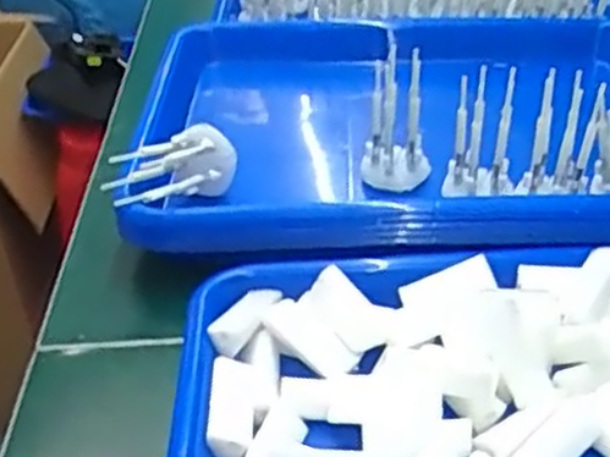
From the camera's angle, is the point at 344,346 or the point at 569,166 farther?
the point at 569,166

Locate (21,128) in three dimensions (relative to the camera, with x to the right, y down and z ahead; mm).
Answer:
(-372, -130, 1201)

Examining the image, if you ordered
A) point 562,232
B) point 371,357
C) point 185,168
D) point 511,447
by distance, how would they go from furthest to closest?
point 185,168
point 562,232
point 371,357
point 511,447

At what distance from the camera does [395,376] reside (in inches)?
14.16

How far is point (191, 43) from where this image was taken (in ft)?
2.07

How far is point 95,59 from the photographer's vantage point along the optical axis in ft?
4.14

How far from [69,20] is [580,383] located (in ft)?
4.17

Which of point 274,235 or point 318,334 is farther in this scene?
point 274,235

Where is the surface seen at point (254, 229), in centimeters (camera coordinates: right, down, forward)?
(-2.5, 0.1, 44.5)

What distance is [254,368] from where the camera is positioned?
0.38m

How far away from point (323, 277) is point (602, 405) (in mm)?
139

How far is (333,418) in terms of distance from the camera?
0.35 m

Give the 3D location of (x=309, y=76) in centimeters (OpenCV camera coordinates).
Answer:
(0.4, -10.7, 62.4)

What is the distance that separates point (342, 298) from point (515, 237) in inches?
3.95

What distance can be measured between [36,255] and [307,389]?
0.87 m

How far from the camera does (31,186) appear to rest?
1197mm

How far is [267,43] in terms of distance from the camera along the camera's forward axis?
635 mm

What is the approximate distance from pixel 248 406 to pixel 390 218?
0.429 feet

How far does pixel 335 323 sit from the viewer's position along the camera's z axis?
40.0 cm

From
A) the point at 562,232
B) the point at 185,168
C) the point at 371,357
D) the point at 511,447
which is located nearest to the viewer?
the point at 511,447

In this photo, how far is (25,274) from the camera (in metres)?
1.16
